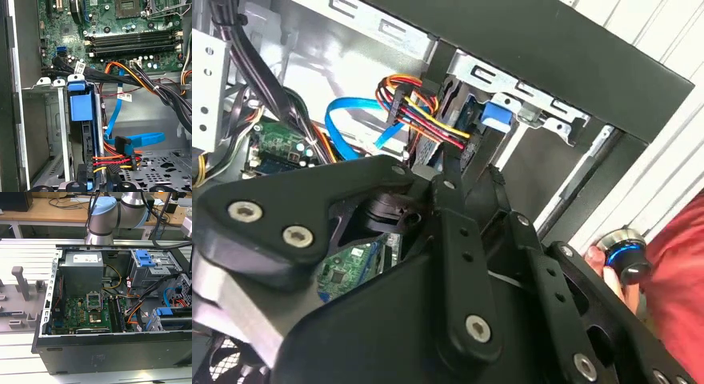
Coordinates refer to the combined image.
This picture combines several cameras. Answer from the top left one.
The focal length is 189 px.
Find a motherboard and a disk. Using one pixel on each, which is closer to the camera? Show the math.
Motherboard: at (124, 17), depth ≈ 32.4 cm
Disk: at (81, 109), depth ≈ 19.4 cm
Comparison: 19.4 < 32.4
Closer: disk
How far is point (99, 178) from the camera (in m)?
0.205
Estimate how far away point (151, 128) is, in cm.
34.4
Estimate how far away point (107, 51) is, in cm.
30.8
